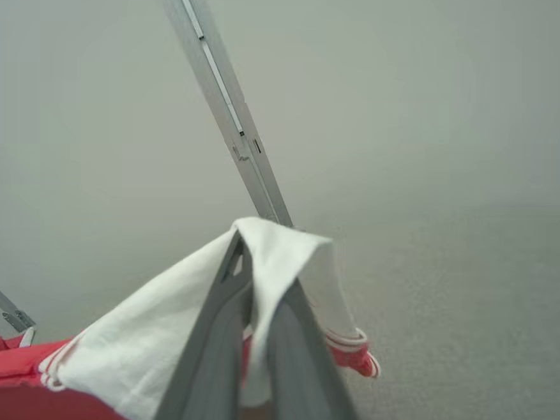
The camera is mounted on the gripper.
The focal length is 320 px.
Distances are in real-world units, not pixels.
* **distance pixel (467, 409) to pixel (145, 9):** 76 centimetres
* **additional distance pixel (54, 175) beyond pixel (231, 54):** 13 centimetres
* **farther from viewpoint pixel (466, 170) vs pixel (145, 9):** pixel (466, 170)
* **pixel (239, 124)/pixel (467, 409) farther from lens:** pixel (239, 124)
